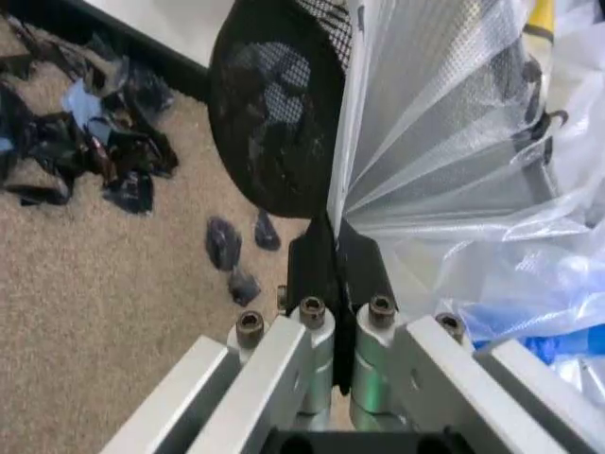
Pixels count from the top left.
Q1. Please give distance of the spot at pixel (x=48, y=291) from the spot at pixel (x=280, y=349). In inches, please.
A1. 13

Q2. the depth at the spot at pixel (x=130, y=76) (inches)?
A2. 16

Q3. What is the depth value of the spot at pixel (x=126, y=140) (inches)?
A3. 15

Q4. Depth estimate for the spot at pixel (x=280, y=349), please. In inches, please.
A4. 3

